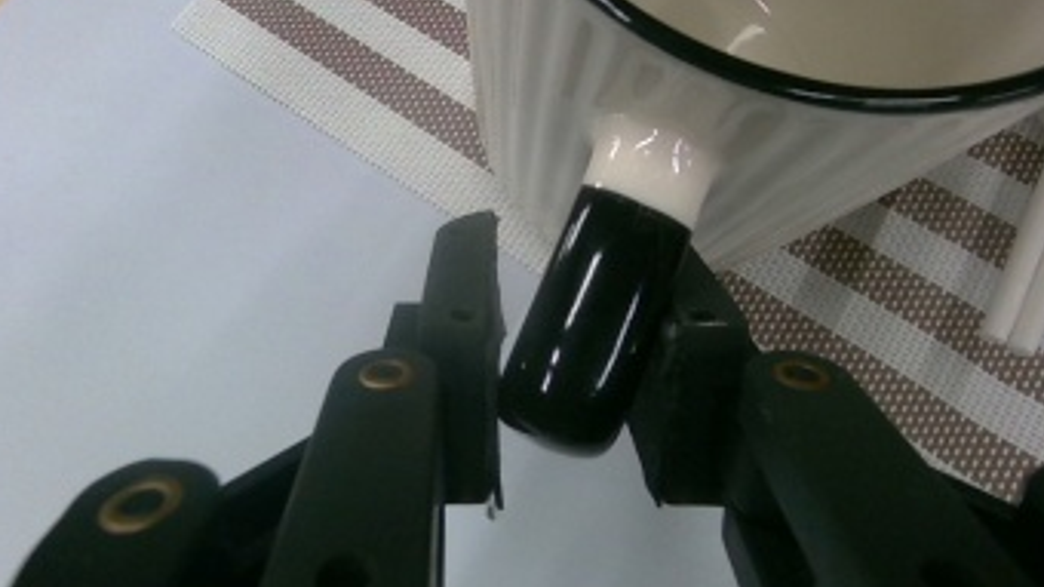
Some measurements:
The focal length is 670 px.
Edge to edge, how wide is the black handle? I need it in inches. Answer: 0.5
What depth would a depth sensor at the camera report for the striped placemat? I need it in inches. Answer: 7.3
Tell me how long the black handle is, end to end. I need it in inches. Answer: 1.0
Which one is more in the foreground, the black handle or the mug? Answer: black handle
